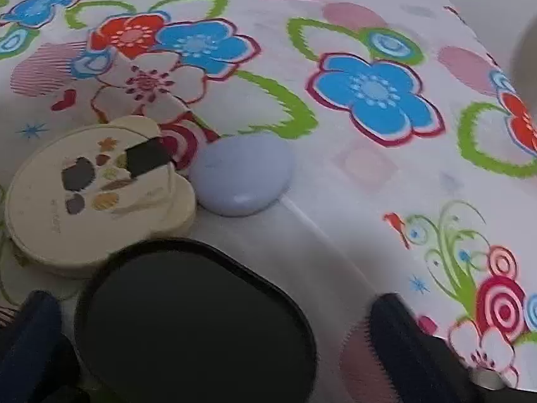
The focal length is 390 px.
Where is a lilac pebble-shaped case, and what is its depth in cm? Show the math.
Pixel: (240, 178)
Edge pixels: (196, 194), (293, 152)
Apparent span = √((293 - 196)² + (194 - 152)²) = 106 px
Physical span ≈ 4.4 cm
Distance = focal length × physical span / apparent span = 390 × 4.4 / 106 = 16.2 cm
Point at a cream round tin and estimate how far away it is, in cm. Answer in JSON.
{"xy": [92, 197], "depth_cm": 14.9}
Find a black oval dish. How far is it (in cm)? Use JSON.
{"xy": [199, 343], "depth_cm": 10.5}
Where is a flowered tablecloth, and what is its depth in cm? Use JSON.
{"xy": [345, 197], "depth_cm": 15.6}
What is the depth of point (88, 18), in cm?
27.3
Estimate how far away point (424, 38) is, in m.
0.253
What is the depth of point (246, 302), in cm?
11.3
